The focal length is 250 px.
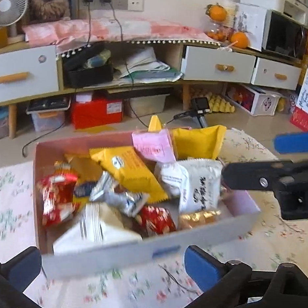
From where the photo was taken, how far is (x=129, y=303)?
20.1cm

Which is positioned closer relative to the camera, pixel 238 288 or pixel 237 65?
pixel 238 288

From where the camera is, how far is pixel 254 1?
114.6cm

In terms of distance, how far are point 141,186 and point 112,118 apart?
86.0 cm

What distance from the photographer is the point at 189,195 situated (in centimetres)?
27.2

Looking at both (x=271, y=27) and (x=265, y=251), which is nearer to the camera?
(x=265, y=251)

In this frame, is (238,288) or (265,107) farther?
(265,107)

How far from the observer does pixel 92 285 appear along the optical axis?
213 mm

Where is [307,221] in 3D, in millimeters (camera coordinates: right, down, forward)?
(252, 95, 327)

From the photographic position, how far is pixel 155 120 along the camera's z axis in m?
0.374

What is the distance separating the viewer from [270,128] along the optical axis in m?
1.373

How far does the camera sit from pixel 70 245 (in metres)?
0.198

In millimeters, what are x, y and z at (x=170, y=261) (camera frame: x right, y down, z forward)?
(21, 114, 247)

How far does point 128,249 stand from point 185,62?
102.3 cm

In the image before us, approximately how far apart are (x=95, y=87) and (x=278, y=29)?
1079 millimetres

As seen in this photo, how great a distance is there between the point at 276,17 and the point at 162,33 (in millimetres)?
697

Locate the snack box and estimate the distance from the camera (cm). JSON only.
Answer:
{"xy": [99, 260], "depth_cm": 20.7}

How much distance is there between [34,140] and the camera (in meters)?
0.961
